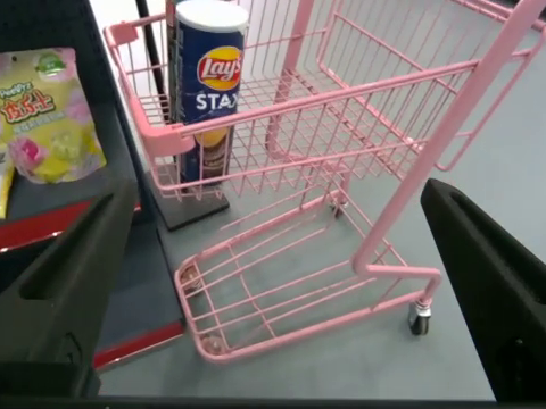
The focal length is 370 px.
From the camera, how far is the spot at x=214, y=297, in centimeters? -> Around 102.3 centimeters.
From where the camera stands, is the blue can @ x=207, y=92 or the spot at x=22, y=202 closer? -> The blue can @ x=207, y=92 is nearer the lens.
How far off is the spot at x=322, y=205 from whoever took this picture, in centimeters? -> Somewhere near 125.9 centimeters.
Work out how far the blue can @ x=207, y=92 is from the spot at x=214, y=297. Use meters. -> They're about 0.744 meters apart.
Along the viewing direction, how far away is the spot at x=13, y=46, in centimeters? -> Its depth is about 65.4 centimeters.
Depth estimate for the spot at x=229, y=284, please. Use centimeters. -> Looks like 105.5 centimeters.
